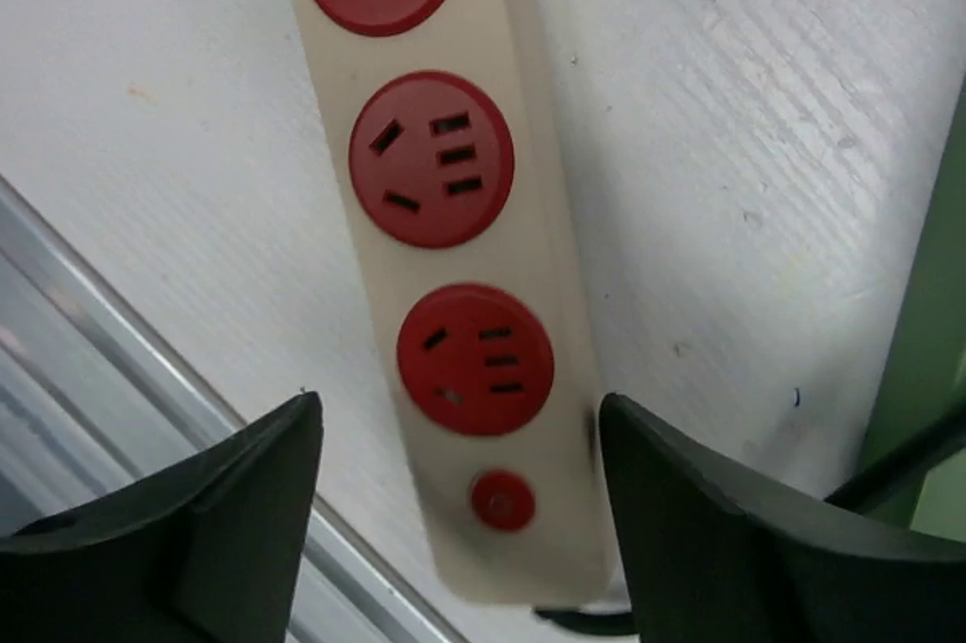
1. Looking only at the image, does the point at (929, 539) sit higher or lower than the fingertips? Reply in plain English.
In the image, the point at (929, 539) appears lower than the fingertips.
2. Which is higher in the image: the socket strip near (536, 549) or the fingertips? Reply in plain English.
In the image, the fingertips appear higher than the socket strip near (536, 549).
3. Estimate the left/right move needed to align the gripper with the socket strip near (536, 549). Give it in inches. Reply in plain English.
To be in line with the socket strip near (536, 549), the fingertips should slide 0.7 in to the right.
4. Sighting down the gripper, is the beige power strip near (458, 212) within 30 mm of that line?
no
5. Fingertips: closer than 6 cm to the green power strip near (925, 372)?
no
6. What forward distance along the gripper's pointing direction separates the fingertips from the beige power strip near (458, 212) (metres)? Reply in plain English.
Depth-wise, along the approach, the beige power strip near (458, 212) lies in front of the fingers by 0.011 m.
